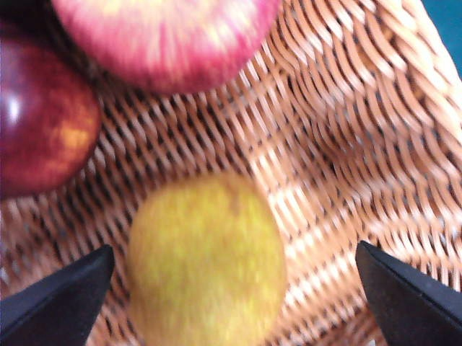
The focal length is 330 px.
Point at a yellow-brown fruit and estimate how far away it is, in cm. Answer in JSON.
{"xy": [207, 260], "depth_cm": 11.0}
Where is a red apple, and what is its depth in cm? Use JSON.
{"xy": [167, 37], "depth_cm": 8.4}
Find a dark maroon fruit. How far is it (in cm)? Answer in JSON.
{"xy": [40, 122], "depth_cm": 10.2}
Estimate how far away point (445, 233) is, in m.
0.125
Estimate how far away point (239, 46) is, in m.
0.089
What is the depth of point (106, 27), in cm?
8.4
